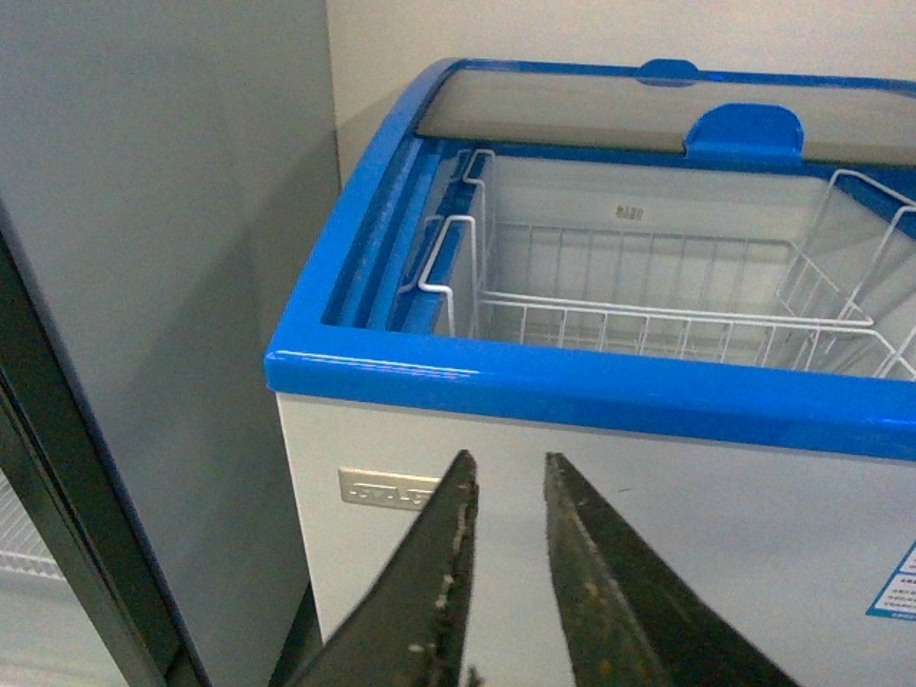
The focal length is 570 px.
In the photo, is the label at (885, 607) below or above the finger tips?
below
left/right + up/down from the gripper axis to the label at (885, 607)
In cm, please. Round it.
right 22 cm and down 21 cm
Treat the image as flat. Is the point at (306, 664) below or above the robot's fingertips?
below
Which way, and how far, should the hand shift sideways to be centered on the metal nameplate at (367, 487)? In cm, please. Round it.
left 6 cm
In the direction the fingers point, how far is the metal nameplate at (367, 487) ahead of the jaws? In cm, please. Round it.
15 cm
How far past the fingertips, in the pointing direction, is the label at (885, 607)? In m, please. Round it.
0.12 m
